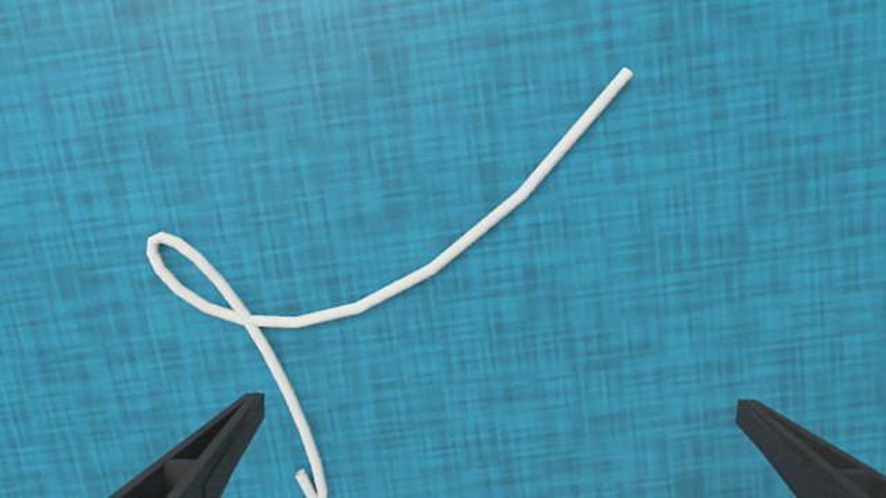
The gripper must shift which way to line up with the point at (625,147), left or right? right
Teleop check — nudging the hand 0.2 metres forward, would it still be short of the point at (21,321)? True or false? false
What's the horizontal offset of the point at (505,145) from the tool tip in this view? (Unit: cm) right 1.0
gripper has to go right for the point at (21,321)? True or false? false
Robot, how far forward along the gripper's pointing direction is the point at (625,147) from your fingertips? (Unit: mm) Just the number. 118
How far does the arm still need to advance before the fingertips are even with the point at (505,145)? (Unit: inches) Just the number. 4.7
